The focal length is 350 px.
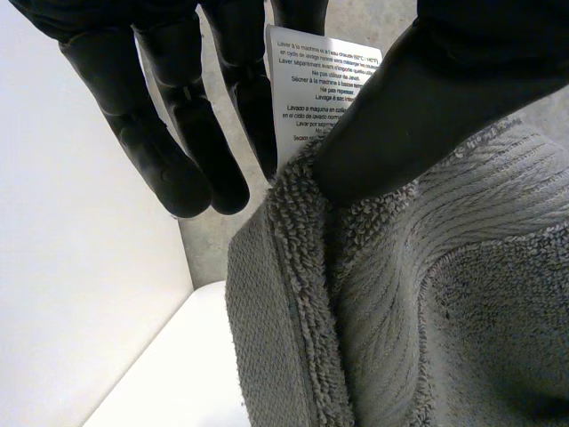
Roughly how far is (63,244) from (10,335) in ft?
0.35

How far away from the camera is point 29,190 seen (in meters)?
0.33

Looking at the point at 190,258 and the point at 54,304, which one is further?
the point at 190,258

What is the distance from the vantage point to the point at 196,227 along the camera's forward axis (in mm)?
702

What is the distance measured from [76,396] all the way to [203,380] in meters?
0.12

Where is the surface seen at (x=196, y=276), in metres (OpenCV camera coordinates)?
(-0.182, 0.122, 0.712)

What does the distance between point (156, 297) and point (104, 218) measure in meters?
0.16

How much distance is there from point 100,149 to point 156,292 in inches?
8.98

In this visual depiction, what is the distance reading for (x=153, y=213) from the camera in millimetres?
590

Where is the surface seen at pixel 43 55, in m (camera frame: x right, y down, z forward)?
(-0.270, -0.179, 0.385)

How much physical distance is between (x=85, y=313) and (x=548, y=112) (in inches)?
31.07

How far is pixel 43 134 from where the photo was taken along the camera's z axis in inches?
14.32

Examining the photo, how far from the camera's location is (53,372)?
1.057 feet

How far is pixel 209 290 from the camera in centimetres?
66.7

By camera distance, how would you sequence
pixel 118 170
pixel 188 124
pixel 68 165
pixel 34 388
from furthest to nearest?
pixel 118 170
pixel 68 165
pixel 34 388
pixel 188 124

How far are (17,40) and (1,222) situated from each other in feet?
0.64

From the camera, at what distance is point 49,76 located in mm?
389

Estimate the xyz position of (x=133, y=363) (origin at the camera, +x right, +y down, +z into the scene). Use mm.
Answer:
(-193, 187, 441)

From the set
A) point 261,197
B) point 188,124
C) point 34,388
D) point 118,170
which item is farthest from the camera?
point 261,197

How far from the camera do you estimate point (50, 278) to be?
0.34 metres

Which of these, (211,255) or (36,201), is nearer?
(36,201)

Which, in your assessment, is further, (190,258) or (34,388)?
(190,258)

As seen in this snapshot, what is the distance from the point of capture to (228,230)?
2.300ft
